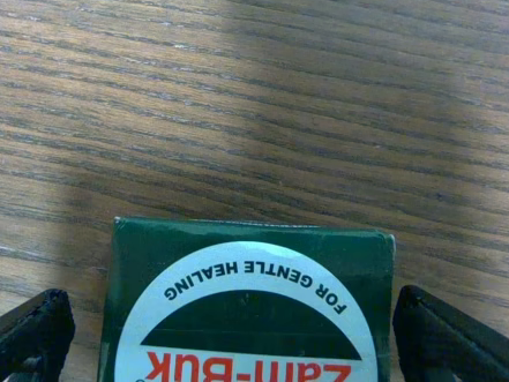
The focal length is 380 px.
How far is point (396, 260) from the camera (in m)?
0.108
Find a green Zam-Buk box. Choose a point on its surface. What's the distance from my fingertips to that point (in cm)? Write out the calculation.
Where the fingertips would meet: at (220, 307), depth ≈ 9.5 cm
Green Zam-Buk box: at (248, 301), depth ≈ 8.1 cm
Ahead = object depth - fingertip depth = 8.1 - 9.5 = -1.4 cm
Right of the fingertips ≈ 0.6 cm
Down from the fingertips ≈ -0.6 cm
Total distance = √(ahead² + right² + down²) = √((-1.4)² + 0.6² + (-0.6)²) = 1.6 cm
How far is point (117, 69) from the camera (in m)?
0.116
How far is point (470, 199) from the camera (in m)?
0.110
